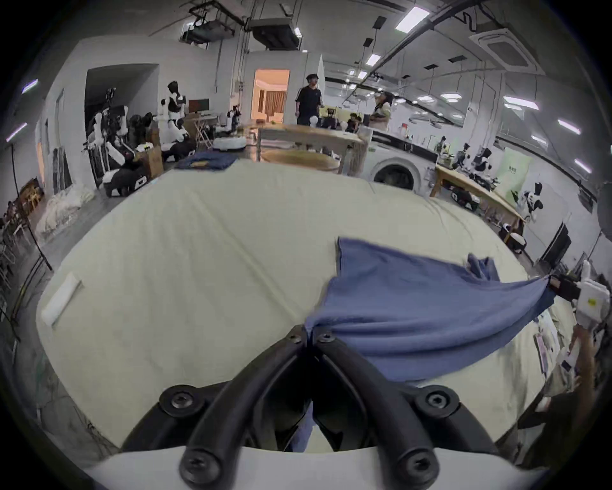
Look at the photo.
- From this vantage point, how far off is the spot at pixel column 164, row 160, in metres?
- 2.420 metres
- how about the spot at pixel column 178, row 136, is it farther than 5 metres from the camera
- no
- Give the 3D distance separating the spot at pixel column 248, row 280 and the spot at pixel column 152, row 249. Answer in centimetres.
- 24.3 centimetres
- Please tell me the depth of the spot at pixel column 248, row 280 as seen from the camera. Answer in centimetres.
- 30.1 centimetres
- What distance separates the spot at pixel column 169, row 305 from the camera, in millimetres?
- 231 millimetres
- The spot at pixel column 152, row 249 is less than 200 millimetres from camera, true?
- no
